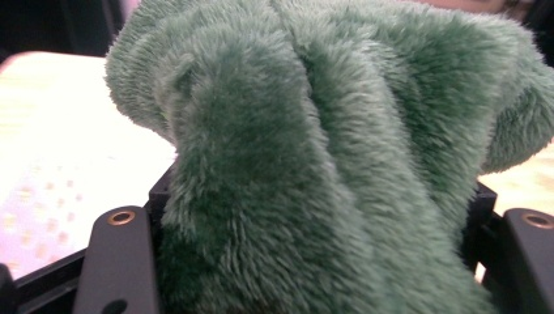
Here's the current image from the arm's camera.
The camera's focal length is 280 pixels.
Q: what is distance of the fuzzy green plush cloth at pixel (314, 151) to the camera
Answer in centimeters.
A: 6.2 centimeters
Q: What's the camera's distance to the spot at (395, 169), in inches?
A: 2.5 inches
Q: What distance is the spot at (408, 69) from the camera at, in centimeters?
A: 6.9 centimeters
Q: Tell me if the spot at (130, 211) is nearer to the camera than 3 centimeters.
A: no
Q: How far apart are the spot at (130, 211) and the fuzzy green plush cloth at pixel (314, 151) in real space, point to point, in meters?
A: 0.054 meters
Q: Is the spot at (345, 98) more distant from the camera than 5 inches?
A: no
